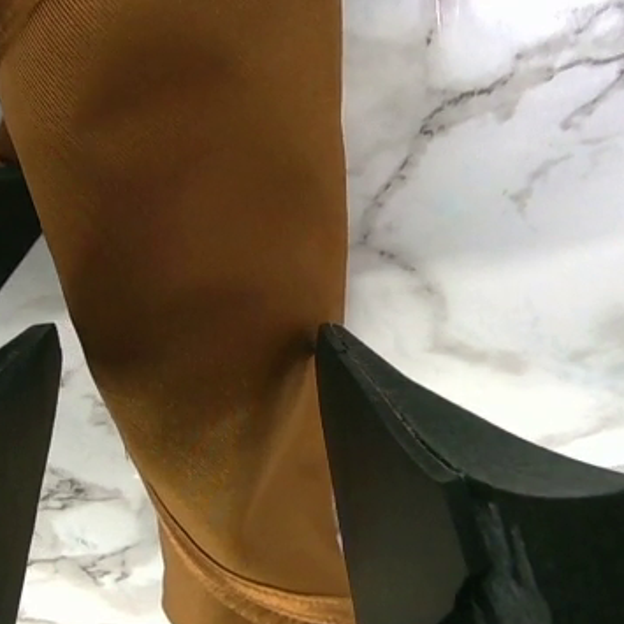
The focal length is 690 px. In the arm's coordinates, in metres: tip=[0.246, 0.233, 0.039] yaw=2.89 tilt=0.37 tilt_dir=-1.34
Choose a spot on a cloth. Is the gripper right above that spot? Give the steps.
Cloth: pixel (160, 13)
Spot straight below the gripper: (185, 344)
Error right in the image ~ 0.000 m
Error up in the image ~ 0.070 m
Image right, in the arm's axes = (cos(yaw), sin(yaw)) = (cos(2.89), sin(2.89)) = (-0.969, 0.249)
Image up, in the arm's axes = (-sin(yaw), cos(yaw)) = (-0.249, -0.969)
Move = error right * image right + error up * image up = 0.000 * (-0.969, 0.249) + 0.070 * (-0.249, -0.969) = (-0.017, -0.068) m
New position = tip + move = (0.246, 0.233) + (-0.017, -0.068) = (0.229, 0.165) m
Length of the move = sqrt((-0.017)**2 + (-0.068)**2) = 0.070 m
Lined up (within 0.02 m)? 0.070 >= 0.02, so no
